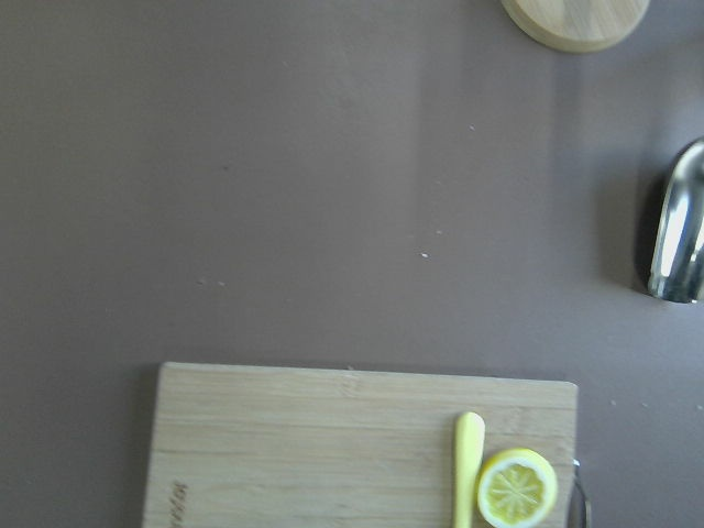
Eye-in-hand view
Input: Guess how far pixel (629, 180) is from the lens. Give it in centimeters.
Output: It's about 45.1 cm away.
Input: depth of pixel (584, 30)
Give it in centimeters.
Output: Maybe 44.5 cm.
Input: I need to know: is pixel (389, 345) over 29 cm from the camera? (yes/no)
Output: yes
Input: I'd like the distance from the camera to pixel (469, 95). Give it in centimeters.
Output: Maybe 44.3 cm.
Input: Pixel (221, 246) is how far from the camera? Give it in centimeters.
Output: The camera is 41.0 cm from pixel (221, 246).
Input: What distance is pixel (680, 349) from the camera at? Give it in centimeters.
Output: 44.3 cm or so.
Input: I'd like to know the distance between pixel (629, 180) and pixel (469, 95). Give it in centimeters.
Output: It comes to 16.2 cm.
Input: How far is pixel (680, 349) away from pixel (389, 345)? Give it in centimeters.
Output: Around 25.7 cm.
